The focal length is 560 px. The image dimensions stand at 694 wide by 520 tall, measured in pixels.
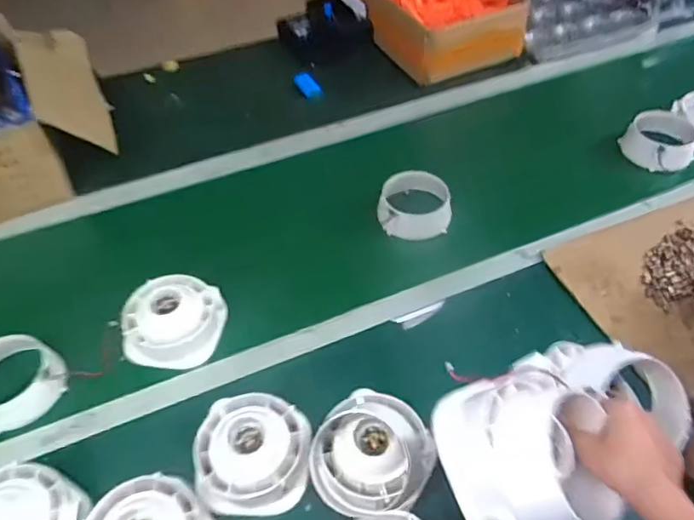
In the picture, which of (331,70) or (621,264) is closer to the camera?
(621,264)

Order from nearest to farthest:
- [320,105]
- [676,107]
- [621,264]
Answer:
[621,264] < [676,107] < [320,105]

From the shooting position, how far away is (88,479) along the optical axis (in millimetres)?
704

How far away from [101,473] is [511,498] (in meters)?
0.514

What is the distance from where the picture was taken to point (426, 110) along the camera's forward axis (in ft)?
3.707

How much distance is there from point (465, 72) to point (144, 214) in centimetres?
76.0

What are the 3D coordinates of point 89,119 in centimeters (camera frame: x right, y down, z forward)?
(-46.1, -25.2, 100.9)

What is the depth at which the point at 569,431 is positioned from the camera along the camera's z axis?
523 mm

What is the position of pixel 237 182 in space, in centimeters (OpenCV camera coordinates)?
(-24.4, -17.2, 124.9)

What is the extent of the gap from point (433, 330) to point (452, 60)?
65.6 centimetres

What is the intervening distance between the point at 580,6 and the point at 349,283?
87.8cm

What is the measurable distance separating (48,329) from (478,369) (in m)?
0.821

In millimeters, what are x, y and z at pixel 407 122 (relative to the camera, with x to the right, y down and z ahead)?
(123, -282, 1151)

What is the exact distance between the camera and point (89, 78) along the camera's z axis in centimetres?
112.7

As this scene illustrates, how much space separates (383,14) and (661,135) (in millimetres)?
625

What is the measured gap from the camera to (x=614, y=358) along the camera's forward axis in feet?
1.943

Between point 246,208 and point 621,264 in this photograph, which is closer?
point 621,264

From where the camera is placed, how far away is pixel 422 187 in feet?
3.139

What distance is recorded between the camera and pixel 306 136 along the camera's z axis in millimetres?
1121

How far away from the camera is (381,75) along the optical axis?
1.283 meters

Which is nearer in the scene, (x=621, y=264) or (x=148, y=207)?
(x=621, y=264)

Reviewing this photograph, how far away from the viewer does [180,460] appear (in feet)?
2.447

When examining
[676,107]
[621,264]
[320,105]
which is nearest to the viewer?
[621,264]
